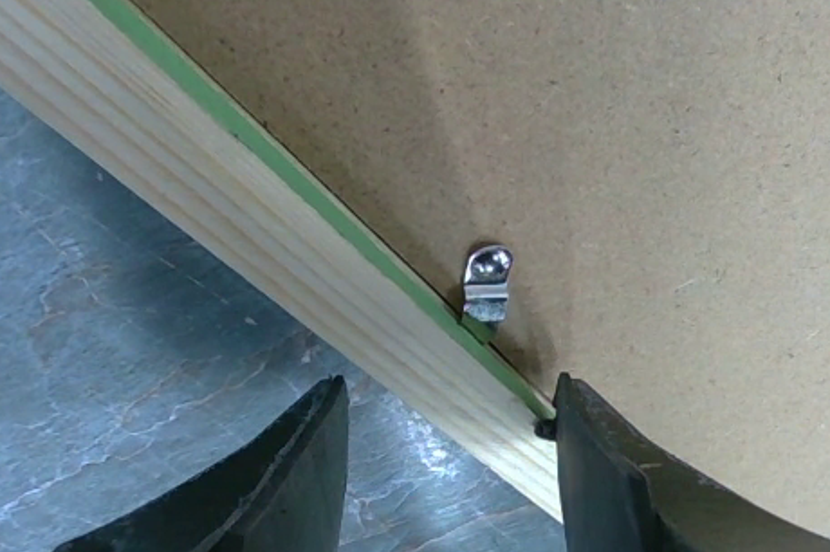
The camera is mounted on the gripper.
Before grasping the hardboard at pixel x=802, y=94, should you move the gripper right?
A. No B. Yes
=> B. Yes
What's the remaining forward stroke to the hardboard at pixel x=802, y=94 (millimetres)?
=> 25 millimetres
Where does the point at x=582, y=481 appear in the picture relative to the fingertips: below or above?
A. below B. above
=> A. below
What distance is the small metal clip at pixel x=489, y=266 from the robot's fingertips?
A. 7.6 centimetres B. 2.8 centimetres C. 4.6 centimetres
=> B. 2.8 centimetres
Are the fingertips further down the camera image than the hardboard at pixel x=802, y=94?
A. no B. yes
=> B. yes
